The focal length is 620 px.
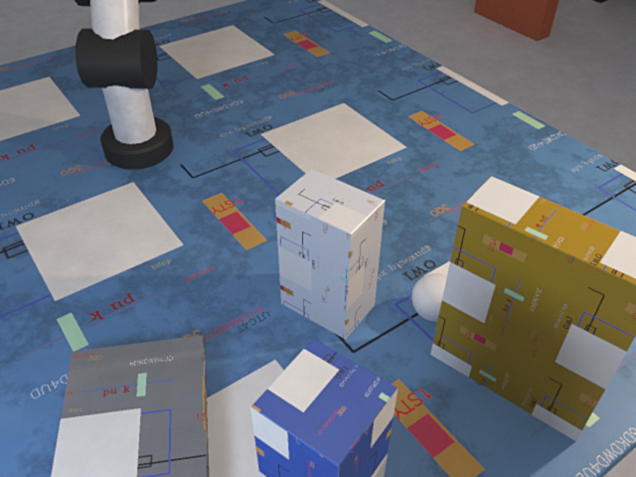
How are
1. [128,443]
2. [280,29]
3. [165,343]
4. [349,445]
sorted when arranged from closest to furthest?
[349,445] < [128,443] < [165,343] < [280,29]

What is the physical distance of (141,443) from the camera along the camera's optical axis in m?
0.590

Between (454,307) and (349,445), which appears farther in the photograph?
(454,307)

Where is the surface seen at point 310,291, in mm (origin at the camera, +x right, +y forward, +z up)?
(-8, 698, -60)

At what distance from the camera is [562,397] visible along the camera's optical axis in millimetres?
596

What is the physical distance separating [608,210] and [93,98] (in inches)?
34.46

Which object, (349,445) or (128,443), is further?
(128,443)

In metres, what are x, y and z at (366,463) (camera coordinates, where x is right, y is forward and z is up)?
(0.034, 0.435, -0.159)

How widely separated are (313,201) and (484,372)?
0.838ft

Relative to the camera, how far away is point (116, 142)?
0.943 m

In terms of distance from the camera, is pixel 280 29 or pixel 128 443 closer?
pixel 128 443

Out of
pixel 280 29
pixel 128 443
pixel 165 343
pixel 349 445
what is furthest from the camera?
pixel 280 29

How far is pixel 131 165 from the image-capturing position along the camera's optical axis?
94.1 centimetres

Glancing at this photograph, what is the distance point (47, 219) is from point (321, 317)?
430mm

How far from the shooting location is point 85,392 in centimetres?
63.2

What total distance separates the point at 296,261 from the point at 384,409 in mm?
290

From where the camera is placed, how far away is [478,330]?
2.040ft

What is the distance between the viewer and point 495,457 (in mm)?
606

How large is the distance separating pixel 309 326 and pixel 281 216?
151 mm

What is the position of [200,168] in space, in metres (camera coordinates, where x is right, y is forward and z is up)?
(-0.182, 0.954, 0.109)

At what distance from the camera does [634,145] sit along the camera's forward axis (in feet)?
7.247

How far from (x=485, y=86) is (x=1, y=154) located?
200.1 cm

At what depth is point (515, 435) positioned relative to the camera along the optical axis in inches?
24.53
